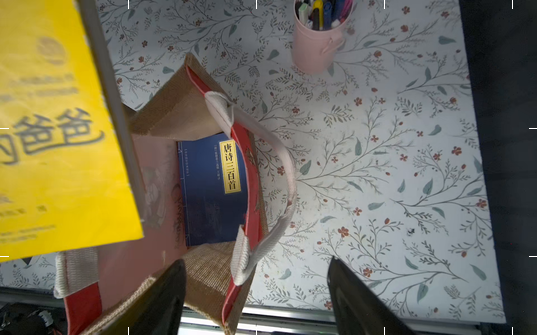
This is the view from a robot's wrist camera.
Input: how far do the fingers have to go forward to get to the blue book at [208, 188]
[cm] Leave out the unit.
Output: 23.8
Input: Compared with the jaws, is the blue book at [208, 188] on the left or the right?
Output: left
